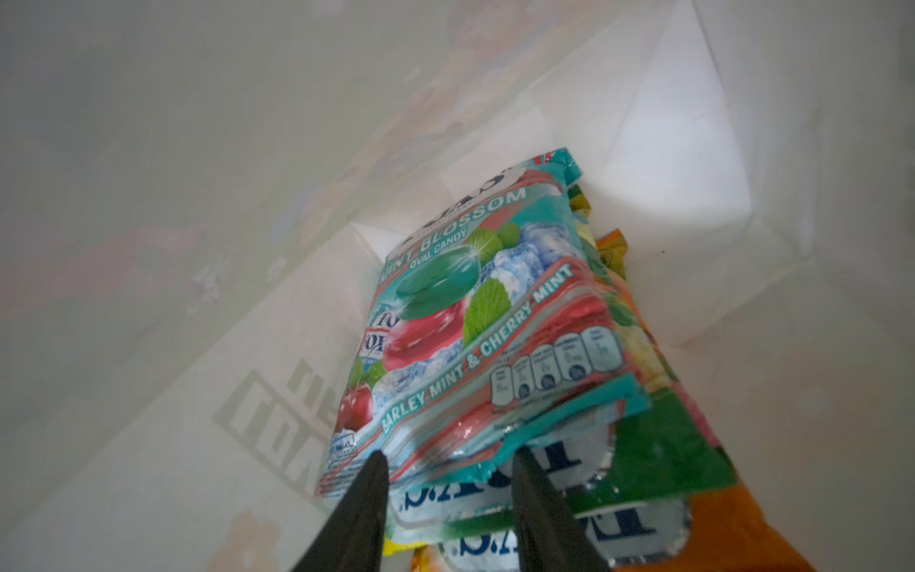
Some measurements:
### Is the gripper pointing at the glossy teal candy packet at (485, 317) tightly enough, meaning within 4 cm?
Yes

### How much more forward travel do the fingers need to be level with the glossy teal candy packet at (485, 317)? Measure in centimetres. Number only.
4.5

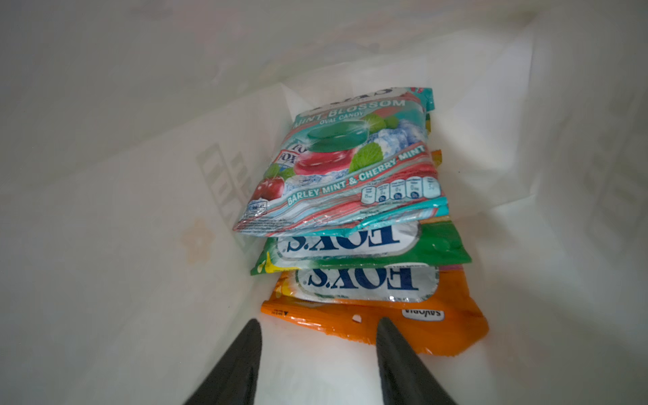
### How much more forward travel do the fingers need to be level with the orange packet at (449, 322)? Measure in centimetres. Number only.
2.6

